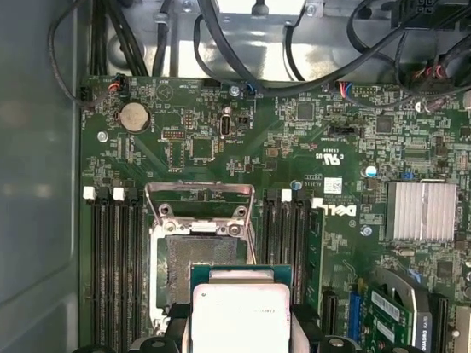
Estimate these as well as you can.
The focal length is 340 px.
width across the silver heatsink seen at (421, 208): 4.8 cm.
